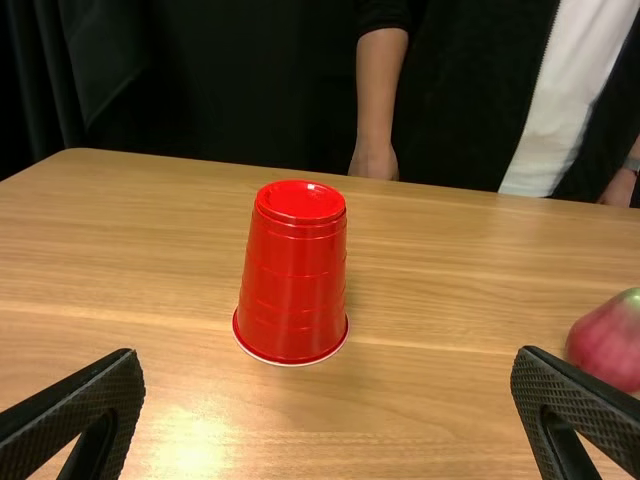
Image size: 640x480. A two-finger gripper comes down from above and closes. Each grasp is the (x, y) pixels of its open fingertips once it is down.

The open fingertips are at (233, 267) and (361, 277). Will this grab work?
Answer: No

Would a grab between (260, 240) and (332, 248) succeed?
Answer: No

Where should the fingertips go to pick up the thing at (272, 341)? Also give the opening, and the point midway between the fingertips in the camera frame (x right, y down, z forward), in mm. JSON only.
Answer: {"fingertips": [[232, 239], [359, 249]], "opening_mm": 89, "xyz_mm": [-19, 4, 274]}

